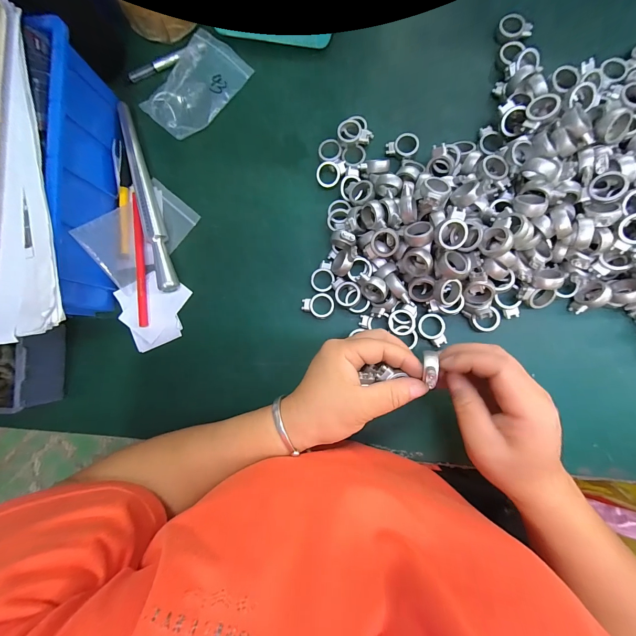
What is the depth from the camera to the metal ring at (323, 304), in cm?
31.1
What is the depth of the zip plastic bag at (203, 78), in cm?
35.0
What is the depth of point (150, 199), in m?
0.333
